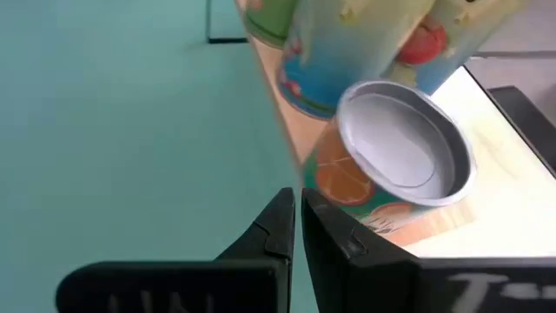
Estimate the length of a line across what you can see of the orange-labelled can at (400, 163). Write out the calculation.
True size: about 6.2 cm
Opposite edges: (333, 118), (455, 201)
Size in pixels = sqrt((455 - 333)^2 + (201 - 118)^2) = 148 px
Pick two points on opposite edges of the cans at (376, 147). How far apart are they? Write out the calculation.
True size: about 6.2 cm
Opposite edges: (333, 118), (456, 201)
Size in pixels = sqrt((456 - 333)^2 + (201 - 118)^2) = 148 px
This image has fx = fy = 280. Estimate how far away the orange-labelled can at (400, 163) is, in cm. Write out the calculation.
Distance from the camera = focal length * true size / size in pixels = 280 * 6.2 / 148 = 11.7 cm
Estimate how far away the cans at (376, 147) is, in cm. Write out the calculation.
Distance from the camera = focal length * true size / size in pixels = 280 * 6.2 / 148 = 11.7 cm
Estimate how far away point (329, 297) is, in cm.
7.0
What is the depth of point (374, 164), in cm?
12.1
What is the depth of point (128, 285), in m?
0.03
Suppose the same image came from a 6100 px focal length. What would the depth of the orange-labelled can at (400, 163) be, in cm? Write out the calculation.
Distance from the camera = focal length * true size / size in pixels = 6100 * 6.2 / 148 = 255.5 cm
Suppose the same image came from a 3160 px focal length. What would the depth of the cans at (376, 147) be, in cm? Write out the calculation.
Distance from the camera = focal length * true size / size in pixels = 3160 * 6.2 / 148 = 132.4 cm
